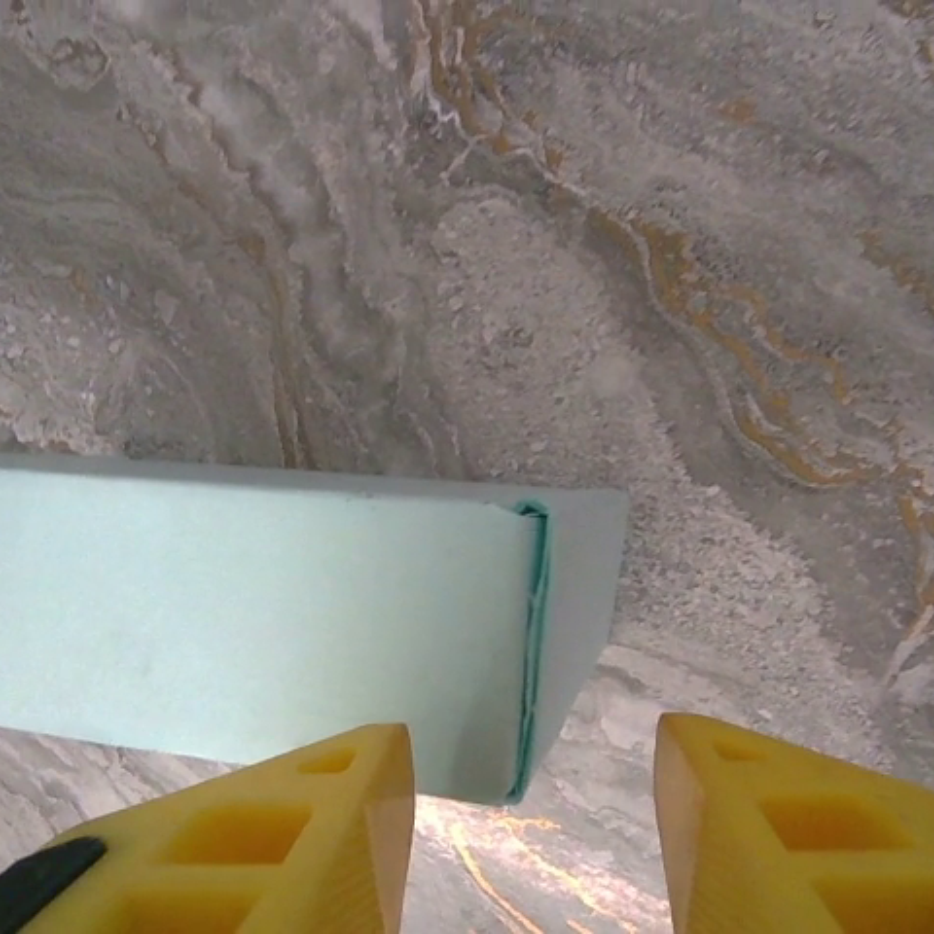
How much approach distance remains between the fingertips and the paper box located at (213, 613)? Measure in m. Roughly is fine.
0.02 m.
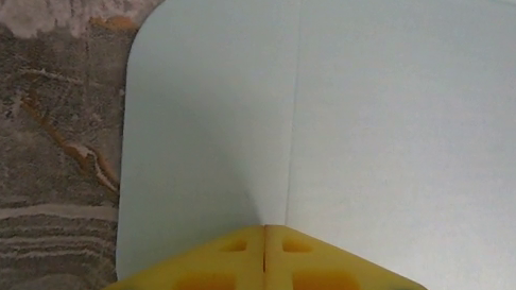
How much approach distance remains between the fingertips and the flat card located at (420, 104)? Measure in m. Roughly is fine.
0.04 m.
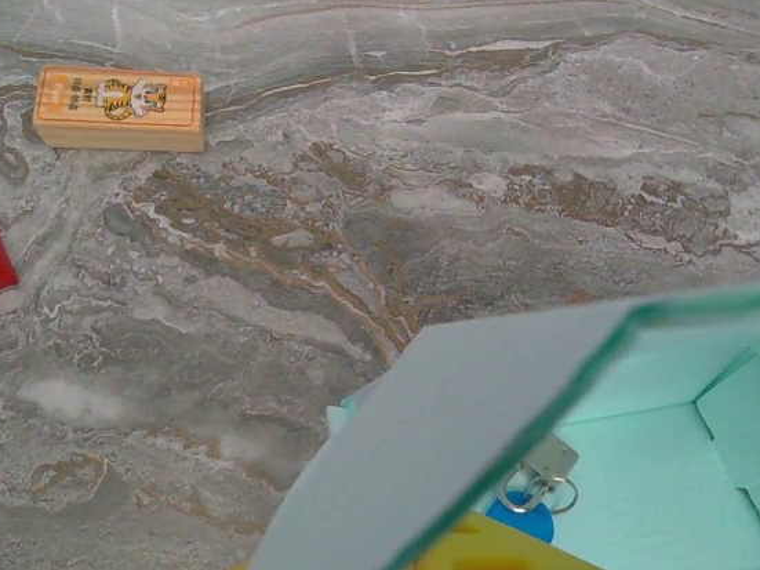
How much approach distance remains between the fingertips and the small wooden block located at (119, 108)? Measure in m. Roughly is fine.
0.16 m.
